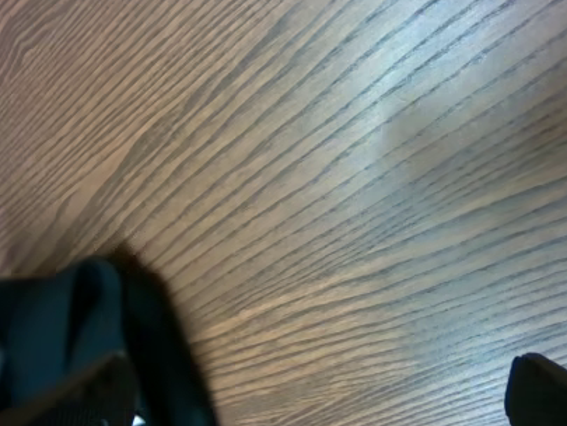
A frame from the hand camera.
point column 139, row 118 or point column 336, row 185 farther away	point column 139, row 118
measured depth of point column 517, row 208	19.6 cm
point column 482, row 87 or point column 293, row 279 farther away	point column 293, row 279
farther target (point column 3, row 321, point column 121, row 30)	point column 3, row 321
direct distance point column 121, row 30–point column 336, row 185	14.5 cm
